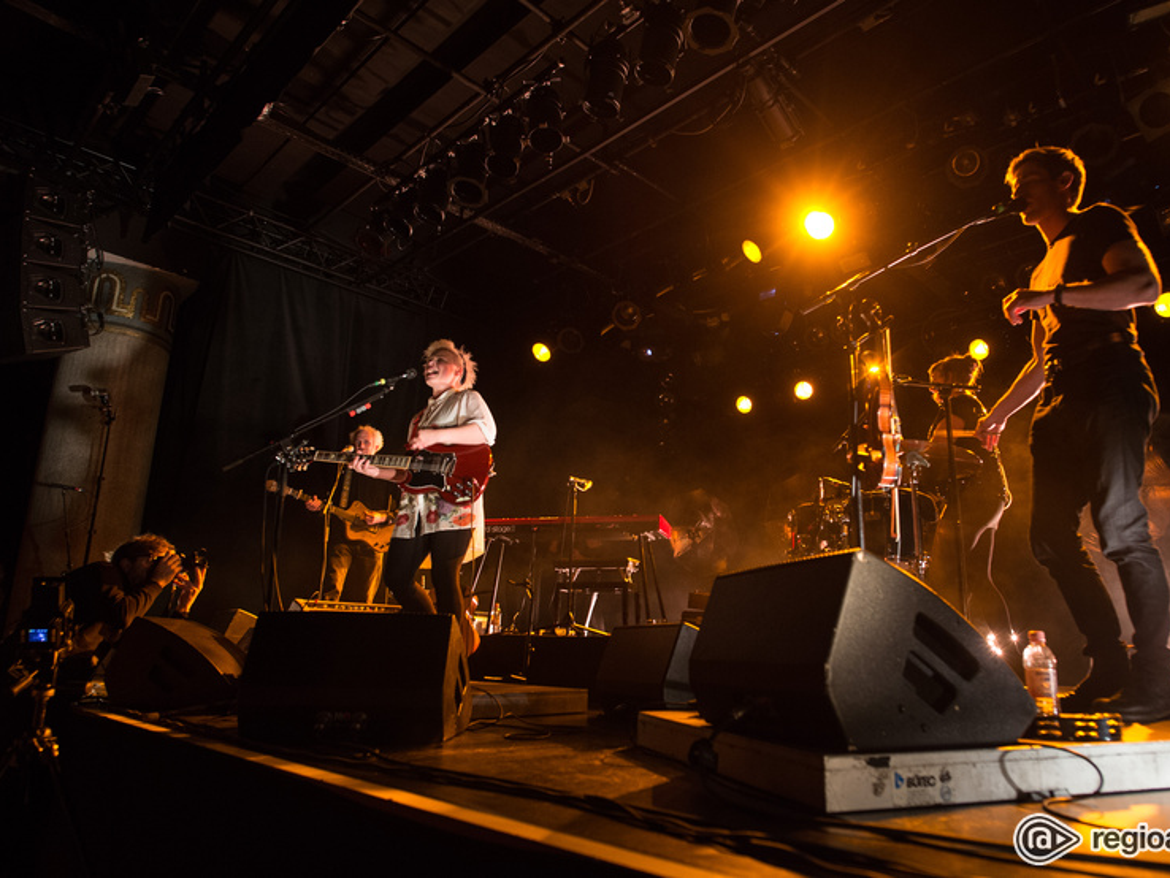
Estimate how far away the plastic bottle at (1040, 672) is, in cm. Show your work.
Edge pixels: (1040, 630), (1043, 715)
Physical size ≈ 33.5 cm
Apparent size = sqrt((1043 - 1040)^2 + (715 - 630)^2) = 85 px
Focal length ≈ 680 px
Depth = focal length * physical size / apparent size = 680 * 33.5 / 85 = 268.0 cm
